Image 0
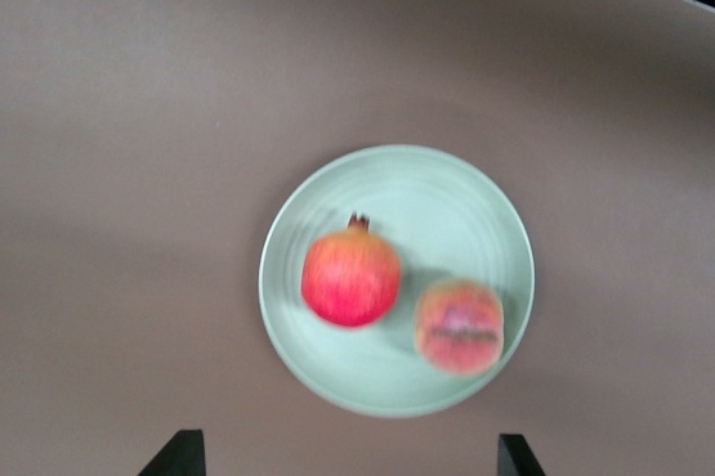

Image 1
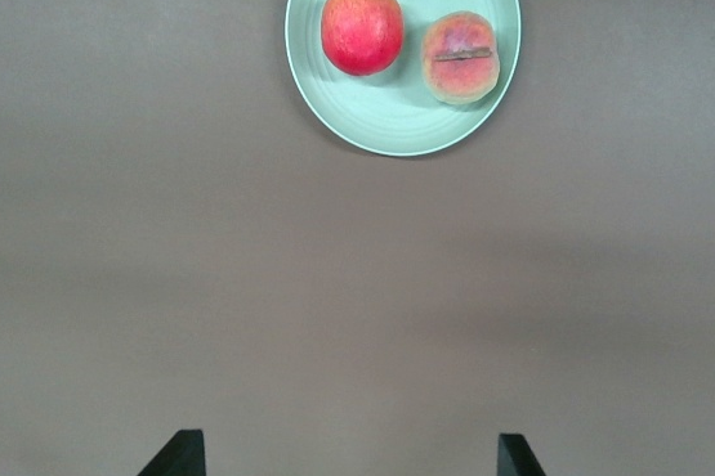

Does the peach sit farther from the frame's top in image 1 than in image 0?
no
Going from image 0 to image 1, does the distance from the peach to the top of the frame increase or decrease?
decrease
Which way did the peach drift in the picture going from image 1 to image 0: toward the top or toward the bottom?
toward the bottom
